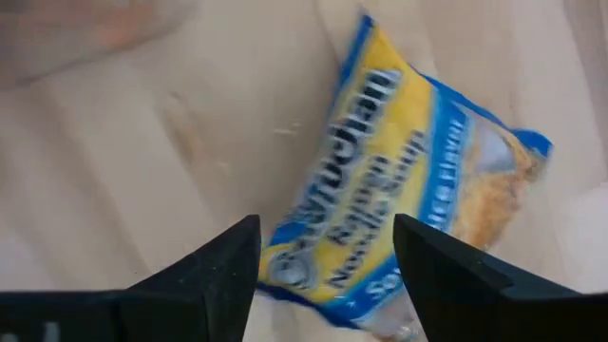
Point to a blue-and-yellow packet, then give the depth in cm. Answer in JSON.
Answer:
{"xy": [376, 198], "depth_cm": 12.5}

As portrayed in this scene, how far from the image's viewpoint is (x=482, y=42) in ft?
0.526

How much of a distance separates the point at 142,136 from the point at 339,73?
0.345ft

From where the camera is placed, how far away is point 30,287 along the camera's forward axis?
6.50 inches

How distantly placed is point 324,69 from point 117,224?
0.444 feet

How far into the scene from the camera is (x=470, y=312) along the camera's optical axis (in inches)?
2.66

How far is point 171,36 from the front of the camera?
0.147m

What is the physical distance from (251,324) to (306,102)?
0.131 meters

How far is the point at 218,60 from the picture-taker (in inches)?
5.95

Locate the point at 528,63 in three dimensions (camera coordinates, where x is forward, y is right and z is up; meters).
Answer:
(0.165, 0.122, 0.059)

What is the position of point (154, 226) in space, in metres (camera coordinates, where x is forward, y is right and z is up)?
(0.164, -0.079, -0.029)

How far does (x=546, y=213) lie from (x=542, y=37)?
0.329 ft

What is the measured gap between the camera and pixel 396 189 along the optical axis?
0.411 ft

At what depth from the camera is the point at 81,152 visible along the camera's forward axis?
0.505ft

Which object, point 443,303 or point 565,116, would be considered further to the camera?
point 565,116

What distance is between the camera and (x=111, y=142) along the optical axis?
15.4 cm

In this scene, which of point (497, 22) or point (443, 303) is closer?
point (443, 303)

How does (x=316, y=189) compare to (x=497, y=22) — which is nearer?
(x=316, y=189)
